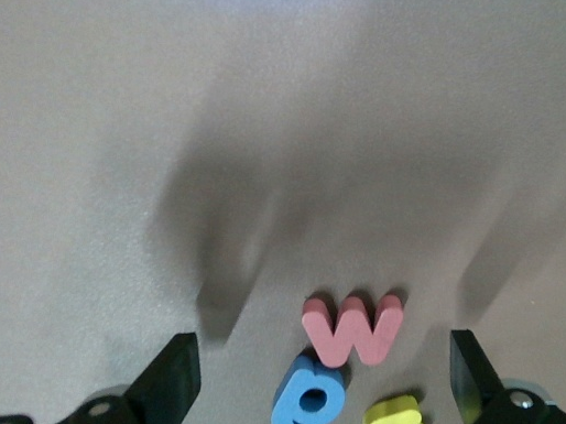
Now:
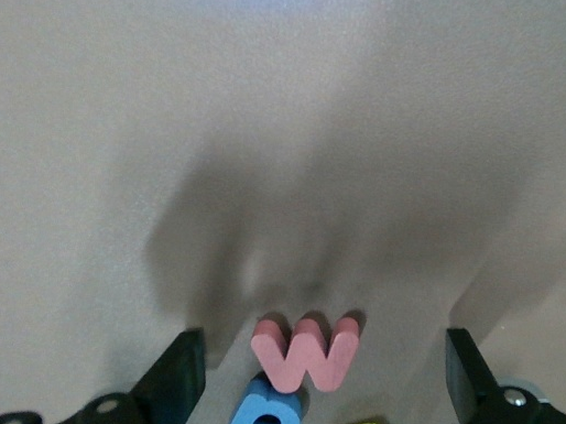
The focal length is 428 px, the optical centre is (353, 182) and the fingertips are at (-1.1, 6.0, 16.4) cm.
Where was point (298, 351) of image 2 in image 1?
[346, 327]
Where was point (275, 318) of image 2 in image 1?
[322, 297]
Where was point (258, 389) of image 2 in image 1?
[305, 364]
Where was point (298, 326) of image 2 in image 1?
[345, 304]
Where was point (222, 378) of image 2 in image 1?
[269, 355]
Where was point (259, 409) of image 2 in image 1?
[307, 383]
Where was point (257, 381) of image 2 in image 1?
[303, 357]
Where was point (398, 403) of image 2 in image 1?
[433, 374]
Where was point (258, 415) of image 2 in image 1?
[305, 389]
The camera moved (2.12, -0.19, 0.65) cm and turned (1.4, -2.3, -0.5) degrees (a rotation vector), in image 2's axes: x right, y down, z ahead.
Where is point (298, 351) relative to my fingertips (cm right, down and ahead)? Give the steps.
Same point in image 1: (346, 327)
Lens distortion: small
Corrected for the turn = (346, 327) rotated by (-1.4, 2.3, 0.5) degrees = (362, 339)
Disparity in x = 362 - 298 = 64 px
Pixels from centre = 362 - 353 = 9 px
Depth = (focal length × move right - pixels from centre × move ahead) / disparity = (428 × 2.12 - 9 × 0.65) / 64 = (907.36 - 5.85) / 64 = 901.51 / 64 = 14.1 cm
Right of the camera = (x - centre x) × depth / focal length = (298 - 353) × 14.1 / 428 = -1.8 cm
Down from the camera = (y - centre y) × depth / focal length = (351 - 182) × 14.1 / 428 = 5.6 cm
From the fingertips = (right, down, depth) - fingertips = (-1.8, 5.6, 14.1) - (-1.1, 6.0, 16.4) = (-0.7, -0.4, -2.3) cm
If I closed now, would that point be between the fingertips? yes
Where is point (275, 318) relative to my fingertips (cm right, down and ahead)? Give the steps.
Same point in image 1: (322, 297)
Lens distortion: small
Corrected for the turn = (322, 297) rotated by (-1.4, 2.3, 0.5) degrees = (338, 308)
Disparity in x = 338 - 275 = 63 px
Pixels from centre = 338 - 353 = -15 px
Depth = (focal length × move right - pixels from centre × move ahead) / disparity = (428 × 2.12 - (-15) × 0.65) / 63 = (907.36 - (-9.75)) / 63 = 917.11 / 63 = 14.6 cm
Right of the camera = (x - centre x) × depth / focal length = (275 - 353) × 14.6 / 428 = -2.7 cm
Down from the camera = (y - centre y) × depth / focal length = (318 - 182) × 14.6 / 428 = 4.6 cm
From the fingertips = (right, down, depth) - fingertips = (-2.7, 4.6, 14.6) - (-1.1, 6.0, 16.4) = (-1.6, -1.4, -1.8) cm
If I closed now, would that point be between the fingertips? maybe
